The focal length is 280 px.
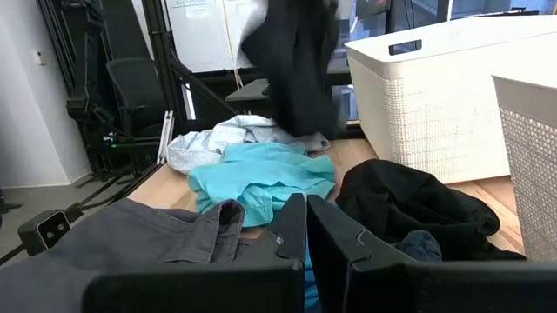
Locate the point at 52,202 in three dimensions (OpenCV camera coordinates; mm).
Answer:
(-2078, 400, 2537)

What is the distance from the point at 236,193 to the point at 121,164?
10.666 ft

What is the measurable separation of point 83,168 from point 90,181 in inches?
8.02

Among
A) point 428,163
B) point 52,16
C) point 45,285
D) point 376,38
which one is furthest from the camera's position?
point 52,16

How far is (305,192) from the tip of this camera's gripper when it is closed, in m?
0.34

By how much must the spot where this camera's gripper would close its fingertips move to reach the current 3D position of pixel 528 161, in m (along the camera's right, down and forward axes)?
(0.168, -0.016, 0.092)

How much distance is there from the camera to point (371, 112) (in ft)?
1.81

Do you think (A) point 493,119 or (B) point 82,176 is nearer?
(A) point 493,119

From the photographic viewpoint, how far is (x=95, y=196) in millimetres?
2578

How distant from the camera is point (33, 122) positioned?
2602mm

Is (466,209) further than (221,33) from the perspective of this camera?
No

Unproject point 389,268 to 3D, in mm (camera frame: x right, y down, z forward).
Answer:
(18, 18, 46)

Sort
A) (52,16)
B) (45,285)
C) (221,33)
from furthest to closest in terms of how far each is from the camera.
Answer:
(221,33), (52,16), (45,285)

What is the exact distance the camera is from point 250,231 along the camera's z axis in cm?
40.6

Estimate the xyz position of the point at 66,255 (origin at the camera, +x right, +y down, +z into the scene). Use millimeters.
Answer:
(-215, 97, 280)

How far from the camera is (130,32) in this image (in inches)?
94.31

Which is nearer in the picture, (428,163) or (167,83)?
(428,163)

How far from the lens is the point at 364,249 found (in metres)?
0.07

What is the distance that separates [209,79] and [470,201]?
3.55 m

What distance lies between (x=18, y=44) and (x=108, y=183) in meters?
1.39

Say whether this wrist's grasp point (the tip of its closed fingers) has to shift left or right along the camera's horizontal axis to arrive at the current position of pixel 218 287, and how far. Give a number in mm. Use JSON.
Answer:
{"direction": "left", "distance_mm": 18}

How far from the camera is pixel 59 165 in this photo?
2.77 metres

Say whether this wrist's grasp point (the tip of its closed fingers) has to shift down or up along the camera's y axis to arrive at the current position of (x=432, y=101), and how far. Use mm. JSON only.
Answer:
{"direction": "up", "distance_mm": 99}

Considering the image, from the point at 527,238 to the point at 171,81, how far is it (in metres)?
0.74

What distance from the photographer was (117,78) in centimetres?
212.1

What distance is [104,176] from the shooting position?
303.5cm

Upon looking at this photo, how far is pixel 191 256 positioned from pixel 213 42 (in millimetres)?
3551
